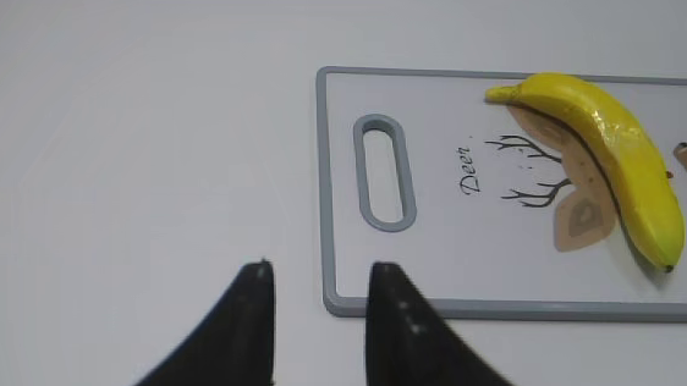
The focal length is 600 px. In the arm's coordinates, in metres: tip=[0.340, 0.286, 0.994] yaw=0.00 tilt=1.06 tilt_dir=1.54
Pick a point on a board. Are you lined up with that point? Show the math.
Board: at (337, 242)
Spot straight below the gripper: below the picture
Offset right in the picture ≈ 0.032 m
Offset up in the picture ≈ 0.163 m
Picture right, in the arm's axes = (cos(yaw), sin(yaw)) = (cos(0.00), sin(0.00)) = (1.000, 0.000)
Picture up, in the arm's axes = (-sin(yaw), cos(yaw)) = (0.000, 1.000)
Move = offset right · picture right + offset up · picture up = 0.032 · (1.000, 0.000) + 0.163 · (0.000, 1.000) = (0.032, 0.163) m
New position = tip + move = (0.340, 0.286) + (0.032, 0.163) = (0.372, 0.449) m
Distance to move = √(0.032² + 0.163²) = 0.166 m
Lined up (within 0.02 m)? 0.166 ≥ 0.02, so no
